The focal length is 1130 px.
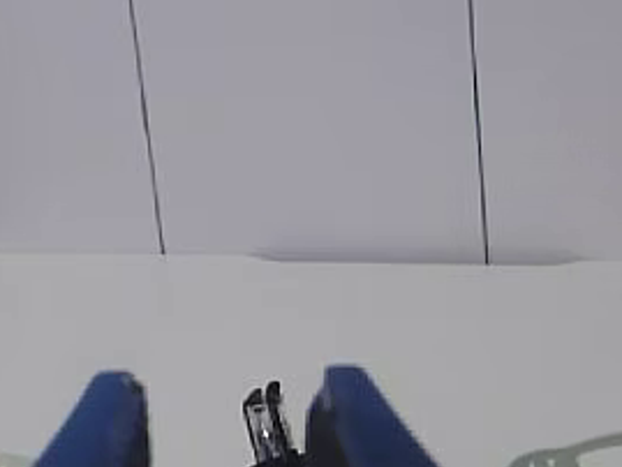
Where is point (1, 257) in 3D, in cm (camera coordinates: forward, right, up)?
(151.6, -41.9, -3.3)

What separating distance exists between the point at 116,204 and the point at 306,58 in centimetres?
33.4

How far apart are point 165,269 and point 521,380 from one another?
1.789ft

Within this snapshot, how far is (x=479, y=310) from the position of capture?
3.792ft

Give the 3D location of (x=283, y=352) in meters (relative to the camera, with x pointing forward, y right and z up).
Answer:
(1.104, -0.027, -0.115)

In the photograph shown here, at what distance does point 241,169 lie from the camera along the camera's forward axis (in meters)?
1.384

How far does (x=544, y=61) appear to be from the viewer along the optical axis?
1.218 m

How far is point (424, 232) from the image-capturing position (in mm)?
1328

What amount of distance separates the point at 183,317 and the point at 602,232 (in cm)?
46.1

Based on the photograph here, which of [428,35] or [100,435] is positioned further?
[428,35]

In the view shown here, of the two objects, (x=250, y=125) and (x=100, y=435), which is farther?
(x=250, y=125)

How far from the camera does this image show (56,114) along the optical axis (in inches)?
57.12

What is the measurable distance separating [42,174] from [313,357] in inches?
22.51

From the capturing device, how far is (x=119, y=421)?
4.04 inches

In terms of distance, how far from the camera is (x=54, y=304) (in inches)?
51.41

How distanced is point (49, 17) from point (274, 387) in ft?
2.910

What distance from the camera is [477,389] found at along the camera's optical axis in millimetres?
983

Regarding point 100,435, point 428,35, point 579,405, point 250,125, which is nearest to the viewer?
point 100,435

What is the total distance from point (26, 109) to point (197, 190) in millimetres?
261

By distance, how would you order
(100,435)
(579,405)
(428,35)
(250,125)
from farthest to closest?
(250,125), (428,35), (579,405), (100,435)

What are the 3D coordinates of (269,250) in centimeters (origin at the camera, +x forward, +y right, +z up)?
(140.7, -5.2, -2.1)

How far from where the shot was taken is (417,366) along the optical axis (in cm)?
103.8
